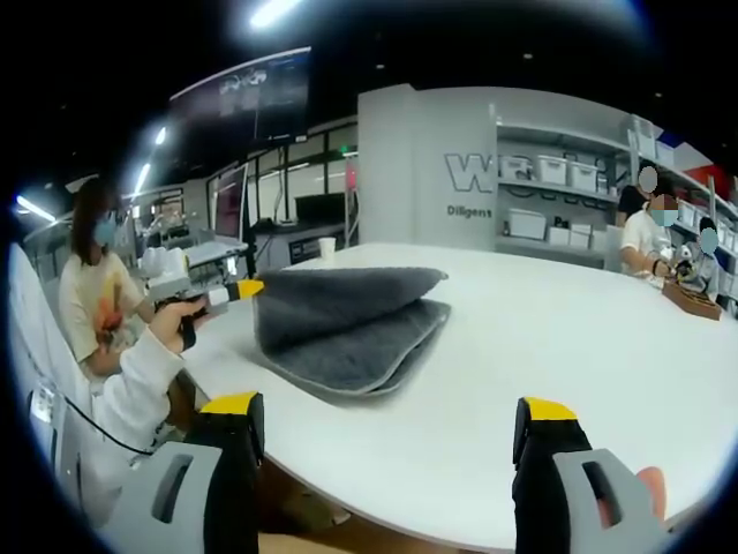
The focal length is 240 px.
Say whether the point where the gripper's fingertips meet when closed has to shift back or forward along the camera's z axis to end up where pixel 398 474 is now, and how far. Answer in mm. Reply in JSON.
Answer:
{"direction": "forward", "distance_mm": 44}

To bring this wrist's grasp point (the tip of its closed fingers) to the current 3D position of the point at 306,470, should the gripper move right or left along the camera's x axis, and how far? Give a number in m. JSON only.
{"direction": "left", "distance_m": 0.082}

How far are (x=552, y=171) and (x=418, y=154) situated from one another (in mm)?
1608

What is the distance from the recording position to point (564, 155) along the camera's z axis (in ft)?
6.118

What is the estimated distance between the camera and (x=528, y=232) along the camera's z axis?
6.800 feet

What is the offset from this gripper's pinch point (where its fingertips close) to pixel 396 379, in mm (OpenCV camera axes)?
(5, 58, 161)

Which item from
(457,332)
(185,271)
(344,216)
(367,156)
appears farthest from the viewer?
(344,216)

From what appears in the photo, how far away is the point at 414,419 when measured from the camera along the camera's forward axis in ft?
0.784

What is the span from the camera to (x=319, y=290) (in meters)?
0.387

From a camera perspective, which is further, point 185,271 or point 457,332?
point 457,332

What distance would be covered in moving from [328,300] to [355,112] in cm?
368.8

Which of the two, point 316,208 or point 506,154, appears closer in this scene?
point 506,154

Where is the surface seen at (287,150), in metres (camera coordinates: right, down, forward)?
(-1.793, -2.583, 3.814)

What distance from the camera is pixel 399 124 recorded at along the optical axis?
8.149ft

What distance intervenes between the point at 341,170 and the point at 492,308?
3.680 m

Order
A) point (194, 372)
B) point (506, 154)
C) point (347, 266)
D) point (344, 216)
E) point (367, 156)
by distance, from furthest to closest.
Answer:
1. point (344, 216)
2. point (367, 156)
3. point (506, 154)
4. point (347, 266)
5. point (194, 372)

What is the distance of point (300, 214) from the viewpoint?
3.604 meters

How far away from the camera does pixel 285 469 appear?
0.172 meters

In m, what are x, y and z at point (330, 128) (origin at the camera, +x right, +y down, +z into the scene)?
(-0.868, -2.624, 3.336)

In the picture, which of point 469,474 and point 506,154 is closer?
point 469,474

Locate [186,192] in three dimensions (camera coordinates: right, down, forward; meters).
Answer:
(-4.443, -2.165, 3.845)

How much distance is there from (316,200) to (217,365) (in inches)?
137.16

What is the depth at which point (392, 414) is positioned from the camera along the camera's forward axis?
0.247 meters

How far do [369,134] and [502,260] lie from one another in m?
2.545

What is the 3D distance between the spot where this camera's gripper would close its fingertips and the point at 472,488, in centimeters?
13.7

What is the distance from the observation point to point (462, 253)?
1105 millimetres

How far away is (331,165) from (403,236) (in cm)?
185.0
